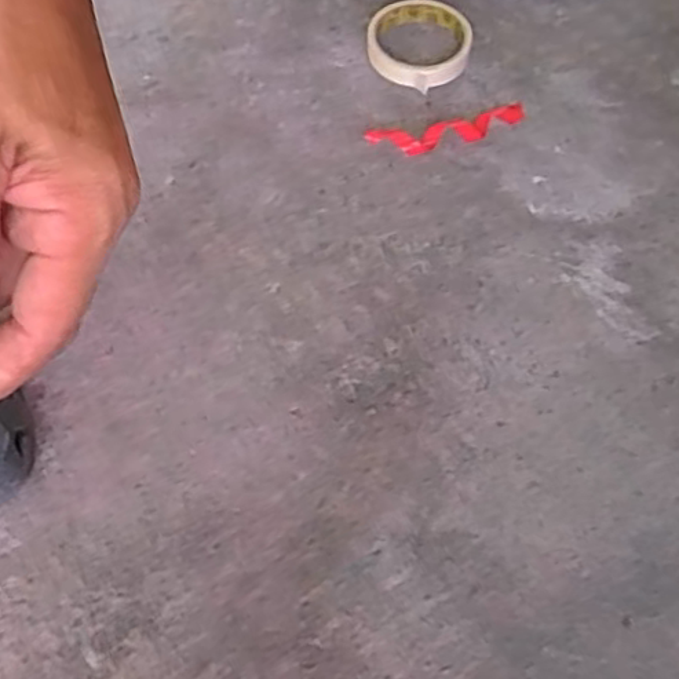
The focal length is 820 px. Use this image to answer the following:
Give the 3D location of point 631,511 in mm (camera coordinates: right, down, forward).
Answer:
(177, 104, 497)

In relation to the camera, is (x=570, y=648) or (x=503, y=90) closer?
(x=570, y=648)

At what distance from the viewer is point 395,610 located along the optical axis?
0.473 metres

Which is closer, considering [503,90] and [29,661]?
[29,661]

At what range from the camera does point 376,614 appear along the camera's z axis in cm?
47.2

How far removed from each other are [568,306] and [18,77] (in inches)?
17.32

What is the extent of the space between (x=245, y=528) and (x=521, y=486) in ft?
0.553

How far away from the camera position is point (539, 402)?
535 mm

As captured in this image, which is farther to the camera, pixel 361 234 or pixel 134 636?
pixel 361 234

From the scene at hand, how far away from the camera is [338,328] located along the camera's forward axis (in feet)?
1.841

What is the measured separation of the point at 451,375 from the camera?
54.3 cm

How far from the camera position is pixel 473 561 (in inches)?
19.06

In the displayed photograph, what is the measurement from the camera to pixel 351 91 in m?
0.678

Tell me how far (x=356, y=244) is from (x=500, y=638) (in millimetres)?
278

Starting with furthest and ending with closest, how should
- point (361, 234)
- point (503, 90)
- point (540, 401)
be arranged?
1. point (503, 90)
2. point (361, 234)
3. point (540, 401)

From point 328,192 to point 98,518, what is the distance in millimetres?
281

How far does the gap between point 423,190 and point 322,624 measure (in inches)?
12.68

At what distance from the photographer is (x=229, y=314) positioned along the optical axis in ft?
1.854

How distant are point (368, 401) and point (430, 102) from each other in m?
0.282

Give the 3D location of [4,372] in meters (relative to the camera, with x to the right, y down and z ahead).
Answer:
(-0.099, 0.009, 0.249)

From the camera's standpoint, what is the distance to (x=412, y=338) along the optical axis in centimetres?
55.6

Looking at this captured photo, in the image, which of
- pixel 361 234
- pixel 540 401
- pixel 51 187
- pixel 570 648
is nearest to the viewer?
pixel 51 187

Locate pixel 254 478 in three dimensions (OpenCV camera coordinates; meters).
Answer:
(-0.052, 0.084, 0.512)
